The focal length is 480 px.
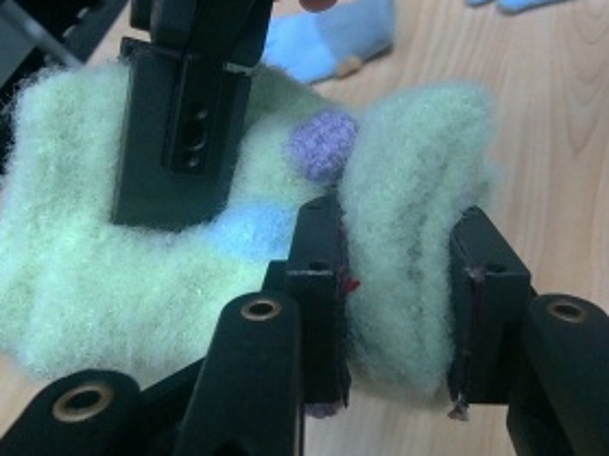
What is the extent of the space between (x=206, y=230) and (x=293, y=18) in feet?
1.039

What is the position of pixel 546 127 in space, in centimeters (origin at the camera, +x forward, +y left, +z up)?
(24.3, -13.0, 5.4)

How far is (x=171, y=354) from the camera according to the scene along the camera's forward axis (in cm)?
9.2

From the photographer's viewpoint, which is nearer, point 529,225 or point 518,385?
point 518,385

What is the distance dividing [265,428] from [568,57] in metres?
0.285

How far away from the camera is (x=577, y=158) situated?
0.228 m

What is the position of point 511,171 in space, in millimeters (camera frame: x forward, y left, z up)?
(240, -109, 30)

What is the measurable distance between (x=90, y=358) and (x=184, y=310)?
0.019 meters

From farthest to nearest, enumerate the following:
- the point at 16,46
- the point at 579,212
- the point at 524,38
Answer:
the point at 16,46 → the point at 524,38 → the point at 579,212

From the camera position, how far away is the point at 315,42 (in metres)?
0.347

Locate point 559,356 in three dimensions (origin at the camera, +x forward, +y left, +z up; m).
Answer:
(0.058, -0.032, -0.016)

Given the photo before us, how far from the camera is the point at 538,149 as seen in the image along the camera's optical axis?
0.239m

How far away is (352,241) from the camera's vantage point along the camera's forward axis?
0.291 feet

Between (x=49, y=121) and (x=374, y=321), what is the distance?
0.095 metres

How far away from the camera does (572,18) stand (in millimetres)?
268

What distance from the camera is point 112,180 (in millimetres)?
99

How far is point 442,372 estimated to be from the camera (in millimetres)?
82

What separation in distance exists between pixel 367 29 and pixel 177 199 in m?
0.266

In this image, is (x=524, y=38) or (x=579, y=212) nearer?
(x=579, y=212)

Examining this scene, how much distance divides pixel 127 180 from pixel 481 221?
2.71 inches

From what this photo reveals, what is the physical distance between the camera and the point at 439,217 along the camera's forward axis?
0.087m

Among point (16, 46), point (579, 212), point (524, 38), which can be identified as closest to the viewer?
point (579, 212)
